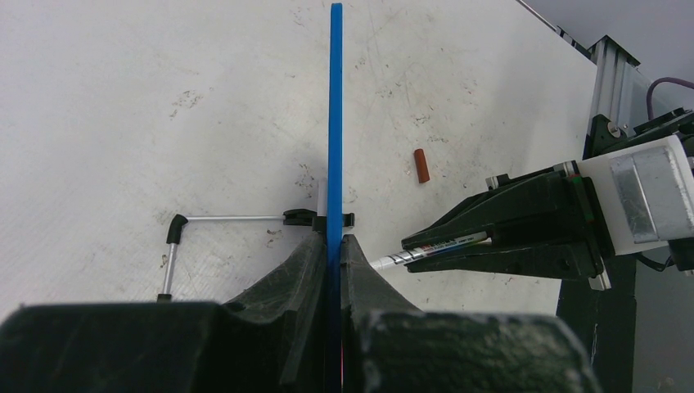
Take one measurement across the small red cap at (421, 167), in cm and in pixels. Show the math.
Real size ≈ 4.1 cm
Endpoints: (418, 149), (424, 182)
Size in pixels = √((424 - 418)² + (182 - 149)²) = 34 px
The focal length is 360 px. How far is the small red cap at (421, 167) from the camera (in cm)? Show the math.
Depth = focal length × real size / size in pixels = 360 × 4.1 / 34 = 43.4 cm
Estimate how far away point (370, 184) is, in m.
0.40
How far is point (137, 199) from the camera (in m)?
0.31
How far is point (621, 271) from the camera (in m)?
0.50
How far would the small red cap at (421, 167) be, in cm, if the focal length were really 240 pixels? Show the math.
Depth = focal length × real size / size in pixels = 240 × 4.1 / 34 = 28.9 cm
